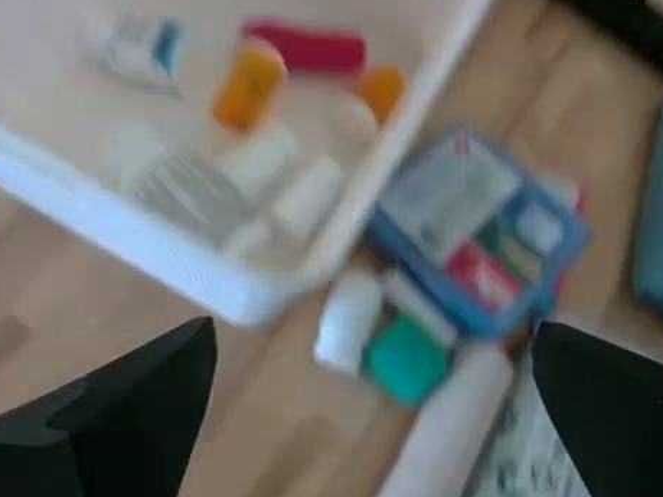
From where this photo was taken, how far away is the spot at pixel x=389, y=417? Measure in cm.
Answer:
38.7 cm
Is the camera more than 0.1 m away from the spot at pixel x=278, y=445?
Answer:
yes
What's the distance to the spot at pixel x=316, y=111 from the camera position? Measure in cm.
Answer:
45.7 cm
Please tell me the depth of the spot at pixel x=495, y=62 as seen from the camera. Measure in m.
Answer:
0.552 m
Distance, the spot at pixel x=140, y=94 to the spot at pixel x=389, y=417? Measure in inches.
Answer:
14.2 in
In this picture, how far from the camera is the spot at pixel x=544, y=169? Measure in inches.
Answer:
20.1 in
